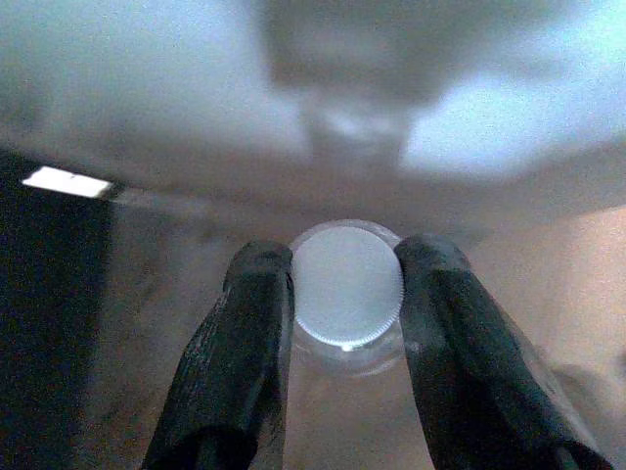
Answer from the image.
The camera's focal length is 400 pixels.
If you measured straight from point x=442, y=110 to point x=417, y=379 with a ruler, what would you get? Report lengths in inches.

5.4 inches

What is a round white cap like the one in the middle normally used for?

closing a container

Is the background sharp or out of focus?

blurry and out of focus

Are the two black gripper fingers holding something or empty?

They are holding the item with the round white top.

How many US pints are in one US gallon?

8 pints

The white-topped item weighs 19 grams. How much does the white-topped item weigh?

It weighs 19 grams.

